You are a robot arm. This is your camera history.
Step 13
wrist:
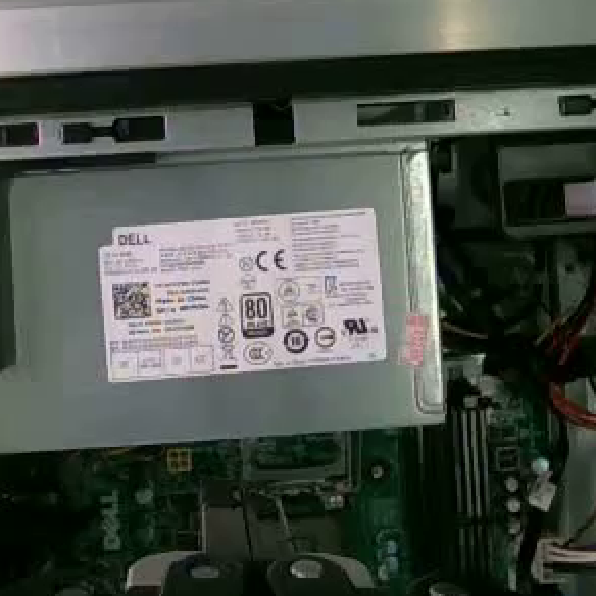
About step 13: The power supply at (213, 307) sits 0.223 metres from the camera.
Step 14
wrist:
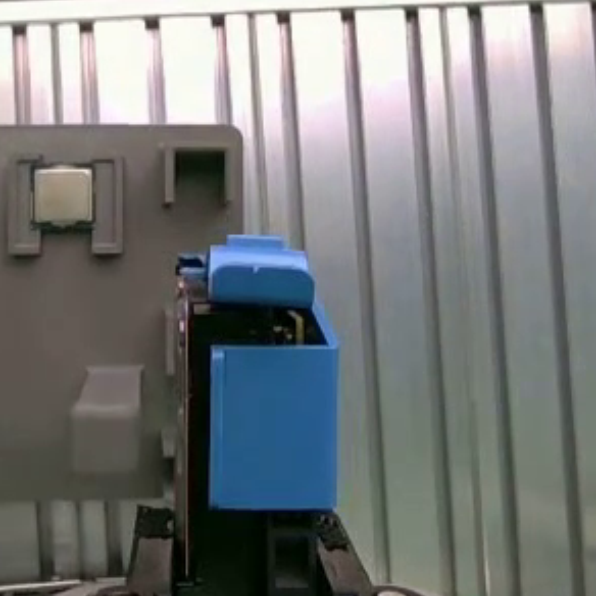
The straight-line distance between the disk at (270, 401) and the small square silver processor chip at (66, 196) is 0.340 metres.
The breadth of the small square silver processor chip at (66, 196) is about 0.033 metres.
